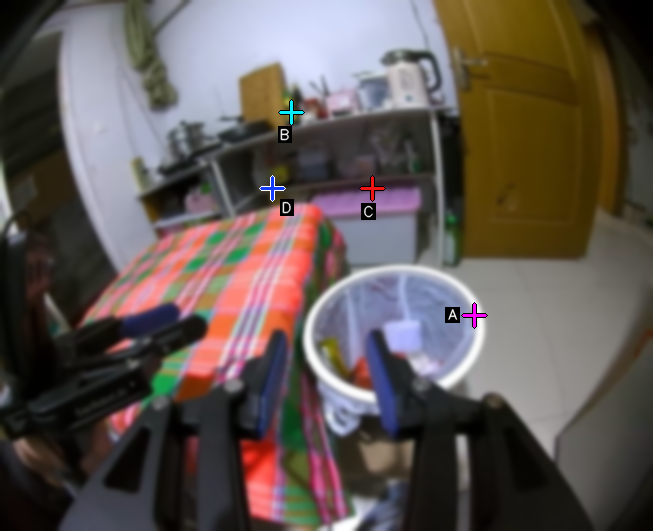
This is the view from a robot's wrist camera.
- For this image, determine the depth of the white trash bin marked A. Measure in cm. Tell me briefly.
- Roughly 28.6 centimeters.
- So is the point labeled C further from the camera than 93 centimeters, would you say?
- yes
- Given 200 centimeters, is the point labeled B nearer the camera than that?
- yes
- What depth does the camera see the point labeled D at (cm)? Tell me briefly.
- The depth is 138.1 centimeters.
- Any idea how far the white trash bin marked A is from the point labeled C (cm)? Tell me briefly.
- Roughly 108.1 centimeters.
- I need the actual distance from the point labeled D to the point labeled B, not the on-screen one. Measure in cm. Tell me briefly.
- Somewhere around 46.4 centimeters.
